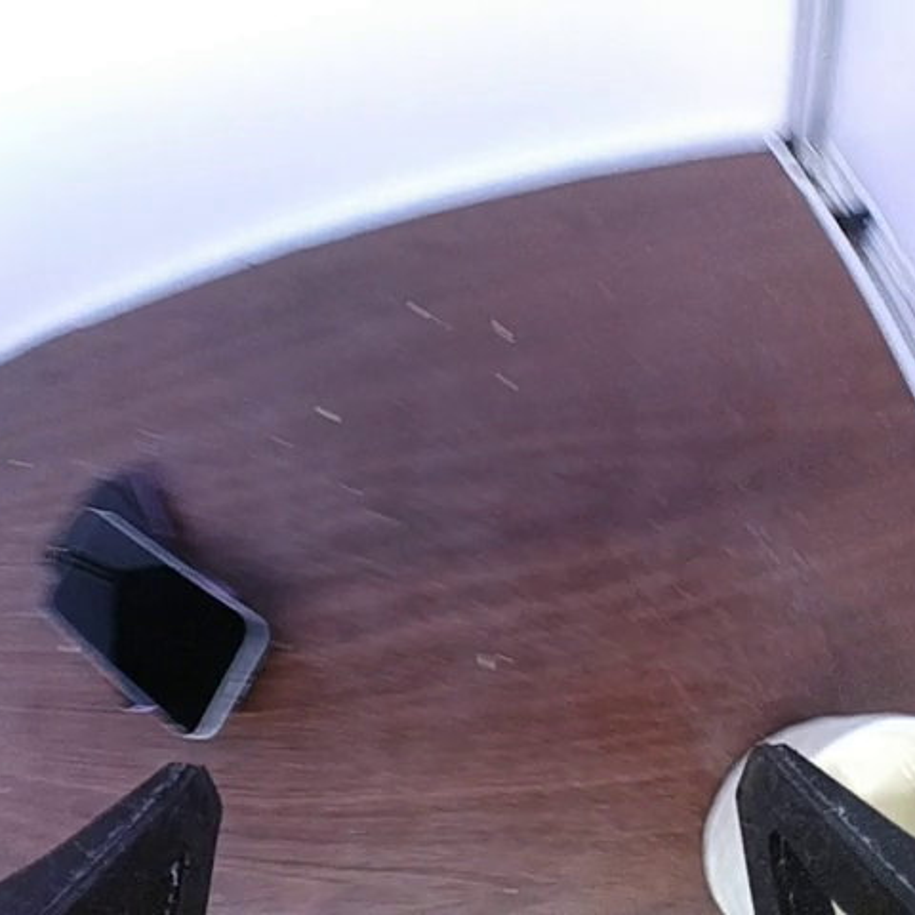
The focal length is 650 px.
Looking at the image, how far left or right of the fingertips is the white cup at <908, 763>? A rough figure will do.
right 14 centimetres
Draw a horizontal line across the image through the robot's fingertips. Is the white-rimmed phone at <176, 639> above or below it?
above
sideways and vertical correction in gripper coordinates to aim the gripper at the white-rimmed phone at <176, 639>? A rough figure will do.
left 15 centimetres / down 12 centimetres
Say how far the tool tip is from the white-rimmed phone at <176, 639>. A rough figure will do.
25 centimetres
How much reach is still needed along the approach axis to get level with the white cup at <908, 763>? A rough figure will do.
4 centimetres
